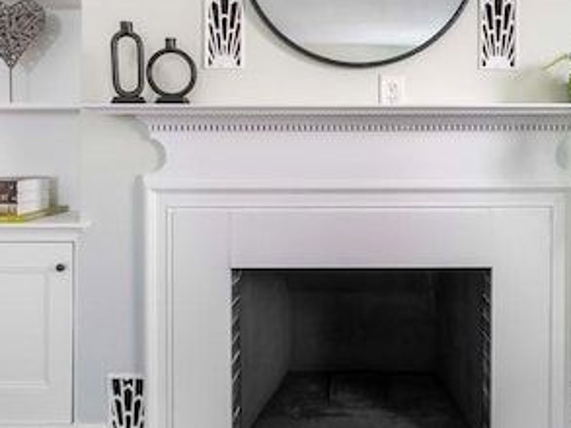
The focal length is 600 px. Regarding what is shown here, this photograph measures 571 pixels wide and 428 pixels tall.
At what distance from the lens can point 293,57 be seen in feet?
6.87

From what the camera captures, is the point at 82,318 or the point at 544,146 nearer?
the point at 544,146

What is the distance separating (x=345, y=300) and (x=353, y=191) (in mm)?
612

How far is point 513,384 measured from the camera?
2.05m

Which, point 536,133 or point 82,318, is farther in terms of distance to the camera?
point 82,318

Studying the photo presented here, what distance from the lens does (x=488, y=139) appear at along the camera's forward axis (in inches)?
77.2

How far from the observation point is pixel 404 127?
1990 millimetres

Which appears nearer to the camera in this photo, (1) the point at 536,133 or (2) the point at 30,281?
(1) the point at 536,133

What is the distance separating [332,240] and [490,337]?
2.15 feet

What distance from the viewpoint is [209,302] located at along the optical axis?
85.6 inches

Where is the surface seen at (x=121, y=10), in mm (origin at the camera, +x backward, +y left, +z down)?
(-2146, 570, -728)

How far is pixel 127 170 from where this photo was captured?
2.22 m

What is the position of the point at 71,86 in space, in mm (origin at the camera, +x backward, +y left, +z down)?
(-2500, 848, -525)

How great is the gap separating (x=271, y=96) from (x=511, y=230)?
97 cm

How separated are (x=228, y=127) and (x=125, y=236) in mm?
550

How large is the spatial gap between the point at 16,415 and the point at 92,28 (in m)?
1.40

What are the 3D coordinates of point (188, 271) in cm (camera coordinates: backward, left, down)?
(-217, 32, 19)

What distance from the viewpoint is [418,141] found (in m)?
2.00

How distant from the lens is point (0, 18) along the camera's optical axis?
2.28 m

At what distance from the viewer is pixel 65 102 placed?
2.37 meters

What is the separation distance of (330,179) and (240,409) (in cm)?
92
